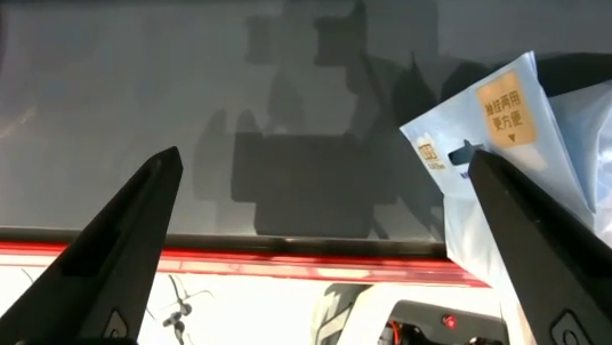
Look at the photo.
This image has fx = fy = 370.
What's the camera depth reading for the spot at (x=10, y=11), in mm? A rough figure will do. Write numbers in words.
Two hundred eleven millimetres
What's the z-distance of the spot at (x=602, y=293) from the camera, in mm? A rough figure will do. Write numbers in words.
Seventy-five millimetres
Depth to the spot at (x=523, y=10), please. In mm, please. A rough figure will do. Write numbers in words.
One hundred ninety-six millimetres
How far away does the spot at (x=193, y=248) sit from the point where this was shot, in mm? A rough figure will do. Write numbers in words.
Two hundred two millimetres
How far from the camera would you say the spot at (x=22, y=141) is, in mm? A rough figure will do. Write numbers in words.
Two hundred five millimetres
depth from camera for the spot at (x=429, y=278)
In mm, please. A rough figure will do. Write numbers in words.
One hundred ninety-six millimetres
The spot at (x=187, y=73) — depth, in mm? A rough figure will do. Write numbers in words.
Two hundred four millimetres
